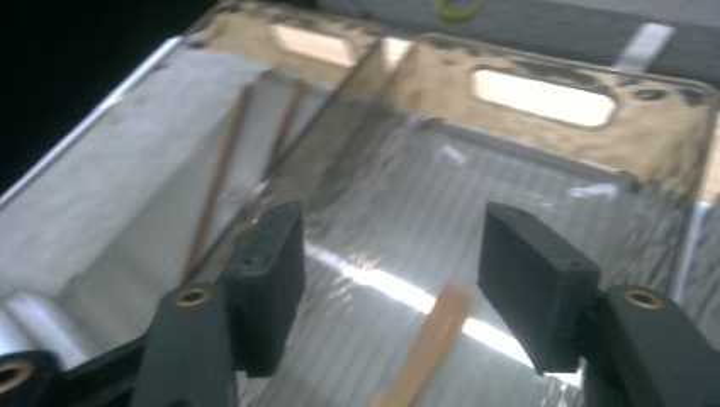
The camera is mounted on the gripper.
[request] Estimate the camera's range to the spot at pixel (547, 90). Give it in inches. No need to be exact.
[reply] 9 in
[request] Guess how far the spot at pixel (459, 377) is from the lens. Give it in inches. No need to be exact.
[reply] 8 in
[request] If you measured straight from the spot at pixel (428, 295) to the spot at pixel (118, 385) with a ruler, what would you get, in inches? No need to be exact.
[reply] 7 in
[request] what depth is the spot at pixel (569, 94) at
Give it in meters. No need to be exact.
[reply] 0.21 m
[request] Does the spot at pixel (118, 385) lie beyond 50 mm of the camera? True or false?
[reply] True
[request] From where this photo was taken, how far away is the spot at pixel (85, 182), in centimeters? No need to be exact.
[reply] 26 cm
